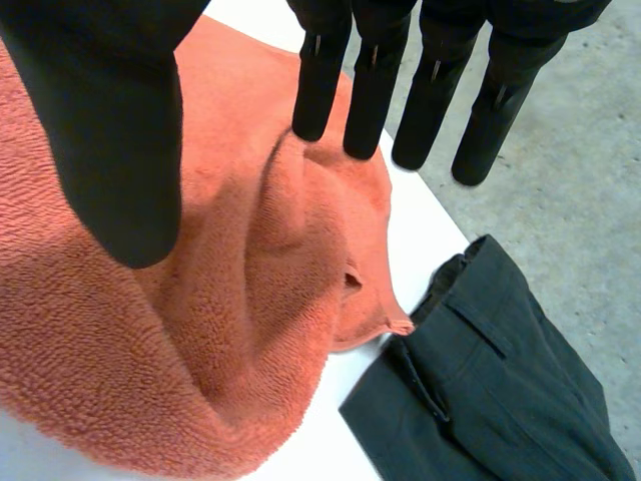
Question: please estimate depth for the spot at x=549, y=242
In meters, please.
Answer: 0.574

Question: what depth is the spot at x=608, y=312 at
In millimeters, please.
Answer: 558

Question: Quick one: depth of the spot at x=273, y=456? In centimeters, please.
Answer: 17.7

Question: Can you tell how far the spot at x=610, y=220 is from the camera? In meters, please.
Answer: 0.531

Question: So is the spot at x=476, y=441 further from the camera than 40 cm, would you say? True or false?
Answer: False.

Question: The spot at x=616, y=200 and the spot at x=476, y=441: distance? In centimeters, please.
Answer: 45.8

